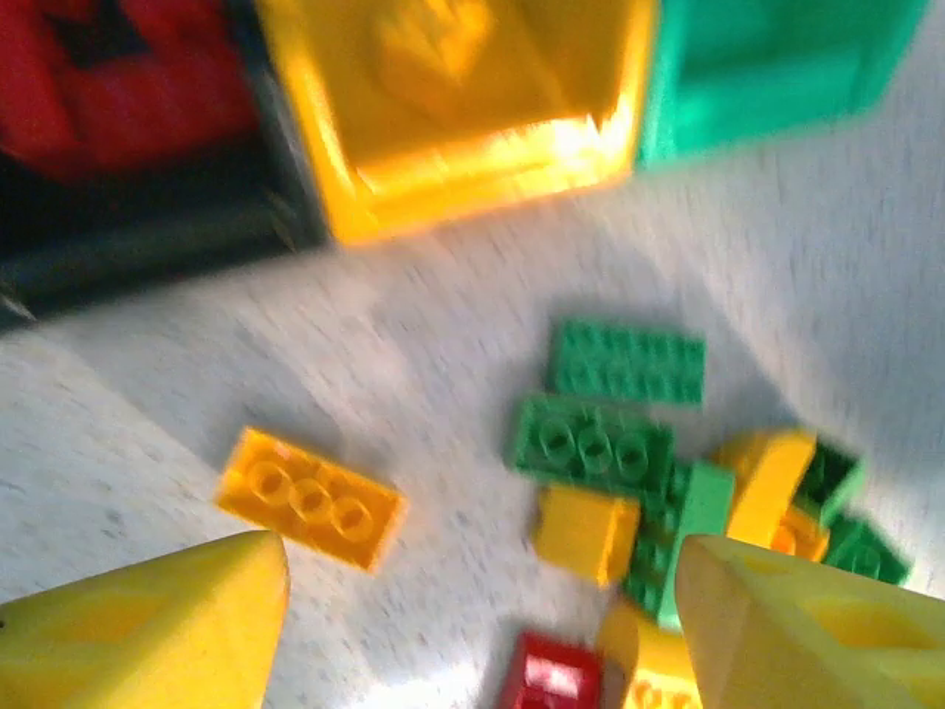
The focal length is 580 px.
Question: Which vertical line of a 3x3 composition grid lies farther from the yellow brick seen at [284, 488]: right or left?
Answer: right

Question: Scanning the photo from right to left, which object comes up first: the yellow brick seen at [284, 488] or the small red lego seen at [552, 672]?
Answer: the small red lego

